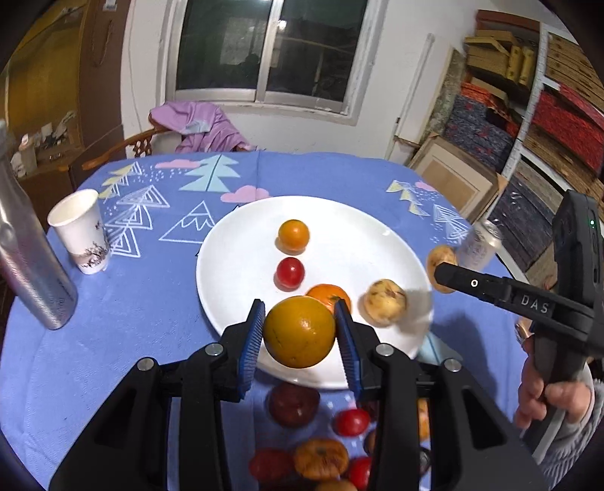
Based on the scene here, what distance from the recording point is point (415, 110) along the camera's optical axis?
117.3 cm

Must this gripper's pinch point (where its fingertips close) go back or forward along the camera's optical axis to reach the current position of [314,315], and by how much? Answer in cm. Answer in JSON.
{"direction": "back", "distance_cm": 2.7}

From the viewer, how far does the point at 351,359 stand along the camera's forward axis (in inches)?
2.97

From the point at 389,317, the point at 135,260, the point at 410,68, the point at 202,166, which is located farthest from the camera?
the point at 410,68

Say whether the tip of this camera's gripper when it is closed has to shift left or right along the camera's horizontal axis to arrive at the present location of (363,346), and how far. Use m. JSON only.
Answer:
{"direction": "right", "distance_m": 0.024}

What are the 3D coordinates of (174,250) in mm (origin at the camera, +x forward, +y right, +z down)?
(257, -153, 2)

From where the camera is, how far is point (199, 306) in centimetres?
21.2

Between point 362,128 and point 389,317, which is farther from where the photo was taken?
point 362,128

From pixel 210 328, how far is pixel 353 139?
142.1cm

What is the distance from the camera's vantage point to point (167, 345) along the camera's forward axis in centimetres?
17.5

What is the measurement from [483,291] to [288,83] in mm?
1413

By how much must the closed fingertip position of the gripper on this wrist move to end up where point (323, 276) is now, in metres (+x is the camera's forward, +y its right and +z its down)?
(0.136, 0.029, -0.003)

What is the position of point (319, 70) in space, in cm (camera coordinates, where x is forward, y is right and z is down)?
(108.1, 12.3, -106.2)

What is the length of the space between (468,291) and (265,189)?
334 mm

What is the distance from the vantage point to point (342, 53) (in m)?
1.011

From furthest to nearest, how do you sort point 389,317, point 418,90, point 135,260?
point 418,90, point 135,260, point 389,317

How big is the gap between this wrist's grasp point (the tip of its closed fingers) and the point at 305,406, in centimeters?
7.5

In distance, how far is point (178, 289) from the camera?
0.220 meters

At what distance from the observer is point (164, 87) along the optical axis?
2.972ft

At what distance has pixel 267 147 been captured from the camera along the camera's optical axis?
1.258 m

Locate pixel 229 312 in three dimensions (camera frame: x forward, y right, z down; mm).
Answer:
(196, -62, 57)

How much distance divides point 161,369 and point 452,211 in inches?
23.74

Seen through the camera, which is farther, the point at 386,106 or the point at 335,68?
the point at 386,106

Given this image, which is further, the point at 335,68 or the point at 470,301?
the point at 335,68

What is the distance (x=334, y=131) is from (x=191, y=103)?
0.831 metres

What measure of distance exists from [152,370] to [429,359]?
0.259 m

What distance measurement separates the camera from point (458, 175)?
105.8 centimetres
